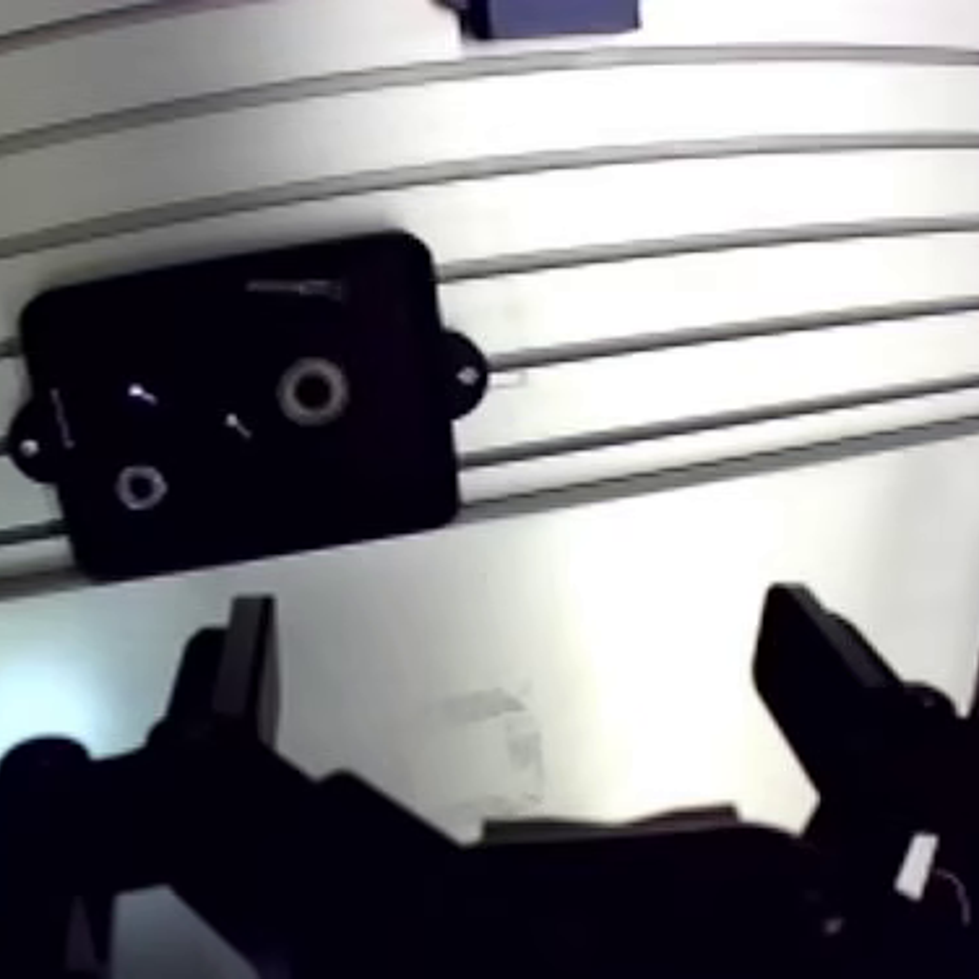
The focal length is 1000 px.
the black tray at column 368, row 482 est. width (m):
0.153
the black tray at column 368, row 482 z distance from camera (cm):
50.5
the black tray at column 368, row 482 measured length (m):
0.243
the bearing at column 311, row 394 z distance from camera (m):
0.487
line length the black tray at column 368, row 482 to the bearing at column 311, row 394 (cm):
5.4
